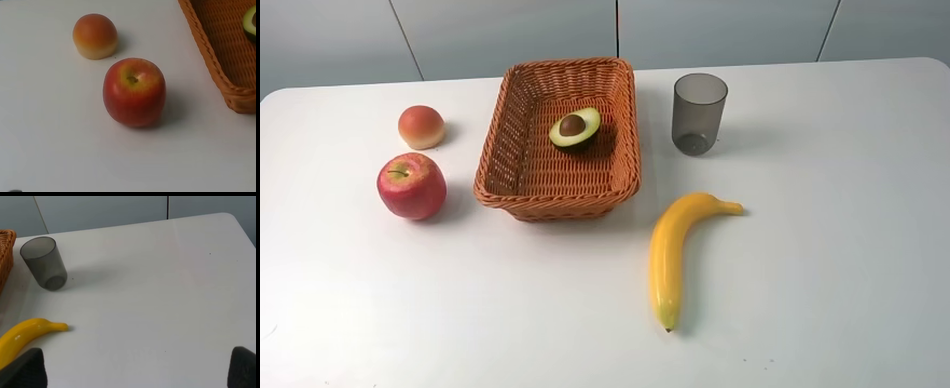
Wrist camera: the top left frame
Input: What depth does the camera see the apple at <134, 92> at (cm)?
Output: about 42.3 centimeters
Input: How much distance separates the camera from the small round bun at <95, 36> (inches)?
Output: about 20.8 inches
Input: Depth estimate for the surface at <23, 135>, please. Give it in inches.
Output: about 18.3 inches
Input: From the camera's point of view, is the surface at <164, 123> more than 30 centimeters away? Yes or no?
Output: yes
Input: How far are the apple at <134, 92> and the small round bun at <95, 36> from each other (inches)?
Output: about 5.7 inches
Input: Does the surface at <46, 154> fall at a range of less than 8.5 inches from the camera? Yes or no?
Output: no
